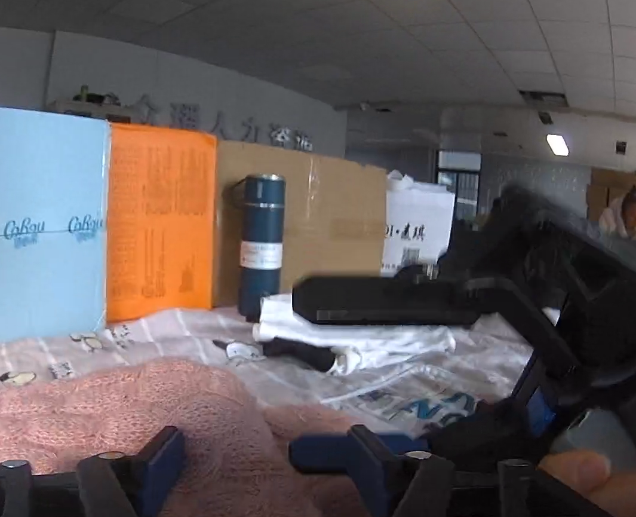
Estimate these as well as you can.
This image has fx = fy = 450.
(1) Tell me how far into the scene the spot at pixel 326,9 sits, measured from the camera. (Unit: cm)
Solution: 329.6 centimeters
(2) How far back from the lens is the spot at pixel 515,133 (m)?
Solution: 5.648 meters
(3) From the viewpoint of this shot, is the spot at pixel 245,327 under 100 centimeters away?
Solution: yes
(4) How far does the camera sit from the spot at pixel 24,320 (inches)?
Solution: 16.0 inches
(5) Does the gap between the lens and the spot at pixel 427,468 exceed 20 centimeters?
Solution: no
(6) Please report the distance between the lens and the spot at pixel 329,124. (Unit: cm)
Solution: 639.4 centimeters
